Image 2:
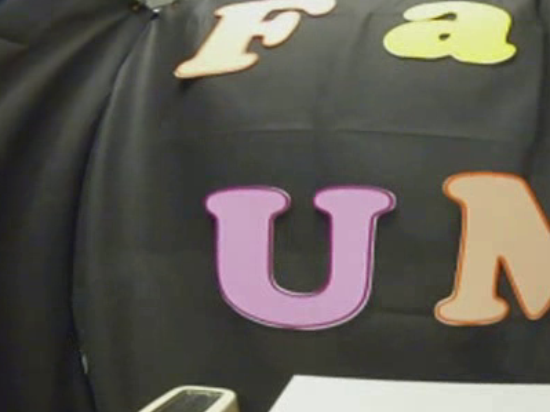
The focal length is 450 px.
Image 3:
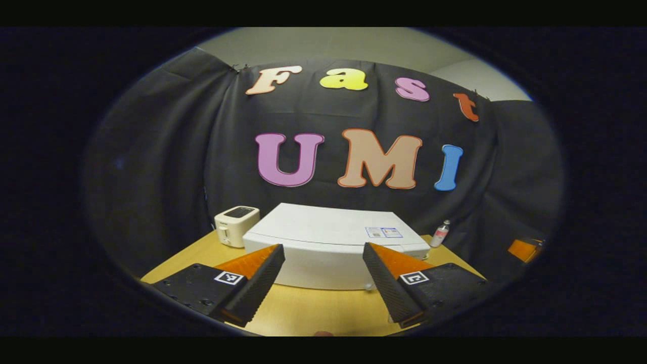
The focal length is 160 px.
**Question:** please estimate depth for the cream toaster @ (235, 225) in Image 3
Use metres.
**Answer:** It's 0.503 metres away.

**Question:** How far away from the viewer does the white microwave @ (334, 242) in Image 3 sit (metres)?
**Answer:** Estimated at 0.310 metres.

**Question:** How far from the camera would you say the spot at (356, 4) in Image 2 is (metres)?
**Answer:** 0.753 metres from the camera.

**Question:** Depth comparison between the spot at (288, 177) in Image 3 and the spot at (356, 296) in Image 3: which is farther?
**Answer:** The farther one is the spot at (288, 177) in Image 3.

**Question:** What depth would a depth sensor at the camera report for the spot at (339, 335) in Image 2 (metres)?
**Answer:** Roughly 0.674 metres from the viewpoint.

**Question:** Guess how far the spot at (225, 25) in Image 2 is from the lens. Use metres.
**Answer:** About 0.834 metres from the camera.

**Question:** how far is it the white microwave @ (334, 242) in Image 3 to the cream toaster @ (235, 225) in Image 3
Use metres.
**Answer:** Roughly 0.386 metres.

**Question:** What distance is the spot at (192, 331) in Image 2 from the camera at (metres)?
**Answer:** Around 0.753 metres.

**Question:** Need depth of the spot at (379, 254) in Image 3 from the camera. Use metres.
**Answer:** Estimated at 0.116 metres.

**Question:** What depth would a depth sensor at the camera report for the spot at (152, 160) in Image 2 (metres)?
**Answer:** Somewhere near 0.832 metres.

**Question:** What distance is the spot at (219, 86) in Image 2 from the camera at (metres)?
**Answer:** 0.811 metres or so.

